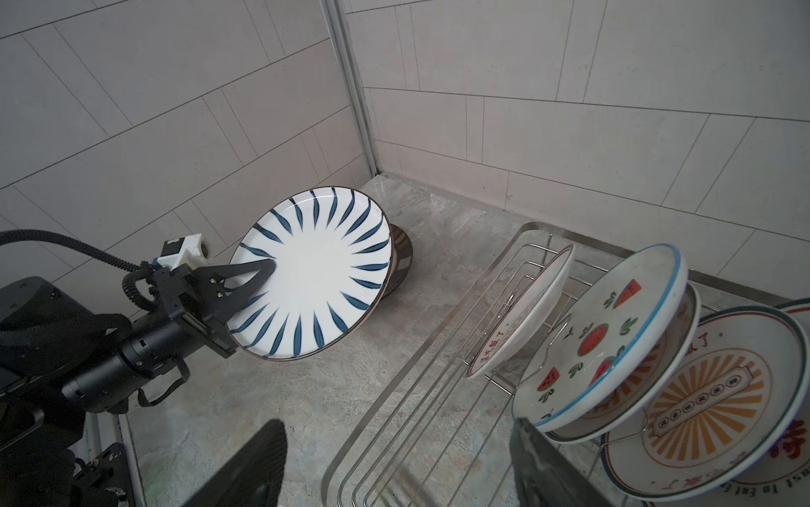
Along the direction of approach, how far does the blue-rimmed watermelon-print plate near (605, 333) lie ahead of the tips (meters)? 0.151 meters
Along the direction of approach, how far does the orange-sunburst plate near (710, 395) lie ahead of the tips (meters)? 0.104 meters
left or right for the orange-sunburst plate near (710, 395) Right
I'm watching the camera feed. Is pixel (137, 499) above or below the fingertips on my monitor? Below
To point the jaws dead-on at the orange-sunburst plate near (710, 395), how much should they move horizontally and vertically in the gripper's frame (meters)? Right by 0.269 meters and down by 0.102 meters
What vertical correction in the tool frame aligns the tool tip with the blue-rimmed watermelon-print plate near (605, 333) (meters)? Down by 0.080 meters
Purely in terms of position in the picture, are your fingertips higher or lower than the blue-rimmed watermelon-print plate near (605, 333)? Lower
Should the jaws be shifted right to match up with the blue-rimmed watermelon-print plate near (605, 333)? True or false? True
